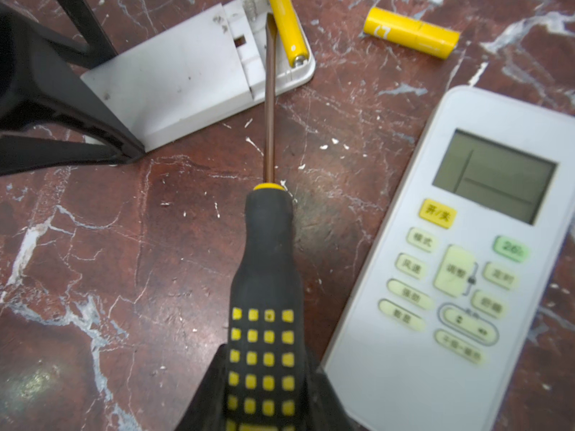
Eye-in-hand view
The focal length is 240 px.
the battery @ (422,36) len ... 0.042 m
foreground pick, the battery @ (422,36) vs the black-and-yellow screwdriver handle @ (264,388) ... the black-and-yellow screwdriver handle
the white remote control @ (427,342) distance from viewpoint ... 0.089 m
